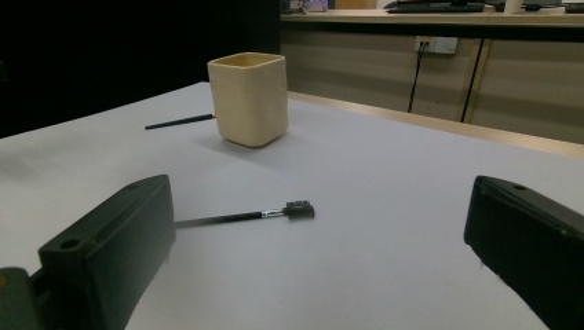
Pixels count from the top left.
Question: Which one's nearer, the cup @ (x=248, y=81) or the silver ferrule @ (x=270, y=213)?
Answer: the silver ferrule

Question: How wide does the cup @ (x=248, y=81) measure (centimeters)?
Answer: 10 centimeters

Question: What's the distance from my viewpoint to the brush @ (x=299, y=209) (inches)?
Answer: 11 inches

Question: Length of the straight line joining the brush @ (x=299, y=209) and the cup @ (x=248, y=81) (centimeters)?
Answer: 17 centimeters

